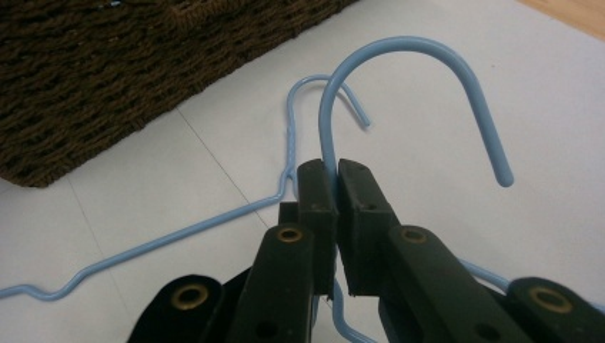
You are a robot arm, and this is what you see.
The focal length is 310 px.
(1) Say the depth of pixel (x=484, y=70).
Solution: 24.3 cm
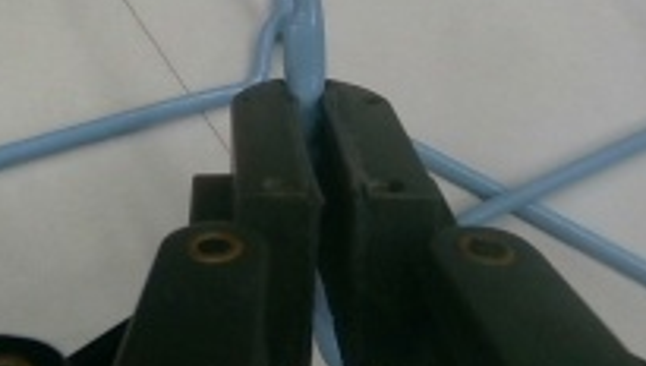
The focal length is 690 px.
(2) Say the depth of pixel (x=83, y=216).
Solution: 16.0 cm
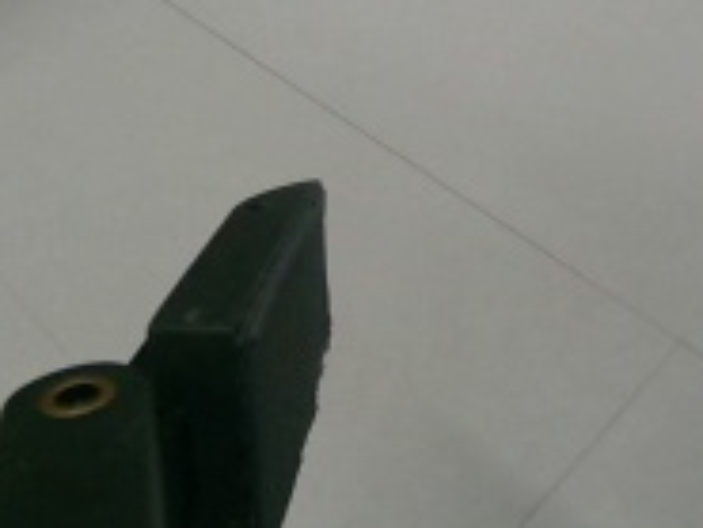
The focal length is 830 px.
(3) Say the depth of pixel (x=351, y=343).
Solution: 18.7 cm
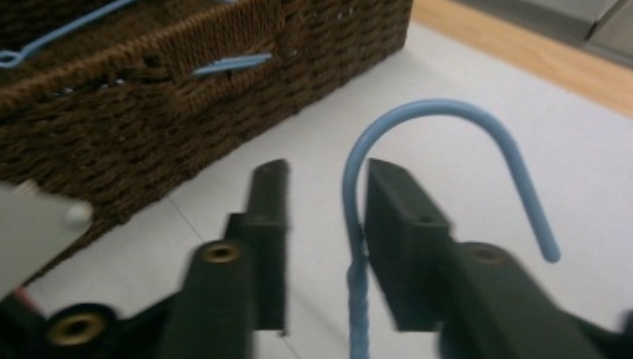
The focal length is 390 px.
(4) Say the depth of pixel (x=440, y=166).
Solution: 28.1 cm
